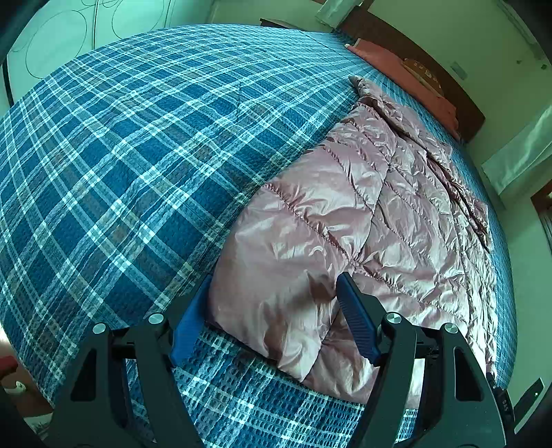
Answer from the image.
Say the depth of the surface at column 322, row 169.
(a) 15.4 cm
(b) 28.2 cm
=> a
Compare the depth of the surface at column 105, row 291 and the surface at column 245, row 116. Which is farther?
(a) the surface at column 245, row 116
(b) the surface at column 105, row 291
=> a
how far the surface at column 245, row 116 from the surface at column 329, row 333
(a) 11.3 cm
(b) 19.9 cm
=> b
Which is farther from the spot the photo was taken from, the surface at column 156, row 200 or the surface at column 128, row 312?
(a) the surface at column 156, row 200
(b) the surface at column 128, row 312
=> a
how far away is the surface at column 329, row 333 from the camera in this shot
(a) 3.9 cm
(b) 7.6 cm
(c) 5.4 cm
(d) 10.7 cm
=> d
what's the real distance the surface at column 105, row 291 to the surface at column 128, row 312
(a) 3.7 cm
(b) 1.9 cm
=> b
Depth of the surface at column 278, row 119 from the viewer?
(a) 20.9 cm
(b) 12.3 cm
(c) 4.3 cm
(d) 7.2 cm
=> a
